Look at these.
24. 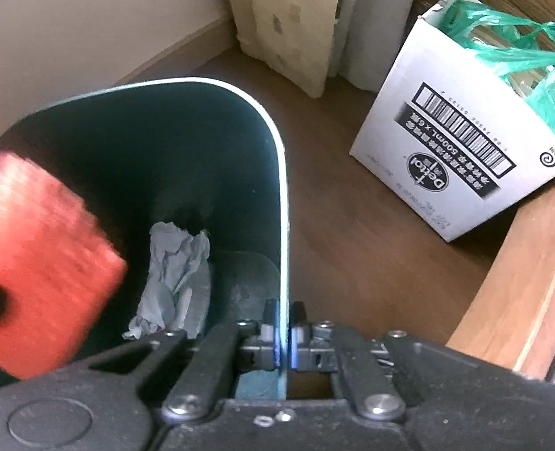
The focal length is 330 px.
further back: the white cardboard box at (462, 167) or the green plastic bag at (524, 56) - The white cardboard box.
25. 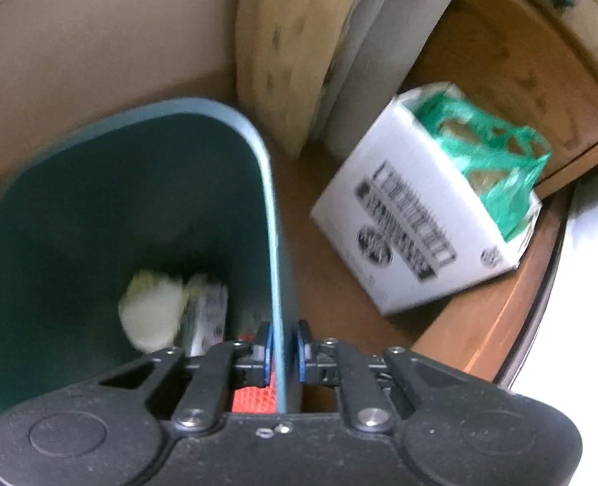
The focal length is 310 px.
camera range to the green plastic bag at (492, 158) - 249 millimeters.
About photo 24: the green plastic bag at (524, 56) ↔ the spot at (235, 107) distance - 291 millimeters.
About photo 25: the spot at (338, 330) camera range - 438 millimeters.
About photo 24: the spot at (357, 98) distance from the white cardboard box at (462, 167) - 258 millimeters.
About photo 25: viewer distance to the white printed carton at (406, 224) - 333 millimeters.
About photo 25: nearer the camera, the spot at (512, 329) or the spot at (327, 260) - The spot at (512, 329).
